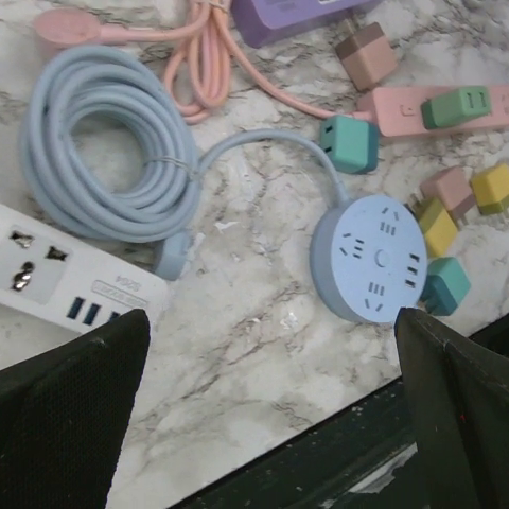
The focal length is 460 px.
As the image shows it, is the yellow plug at x=435, y=222 left or right of the teal plug at x=348, y=135? right
Judging by the image, which way, down or up, should the yellow plug at x=435, y=222 go to reach the pink power strip at x=388, y=105? up
Which way in the image, up or down, should the robot move the teal plug at x=348, y=135 to put it at the yellow plug at x=435, y=222? down
Is the 30 millimetres finger gap too small to fit the teal plug at x=348, y=135? Write 1 for yes and 0 for no. 1
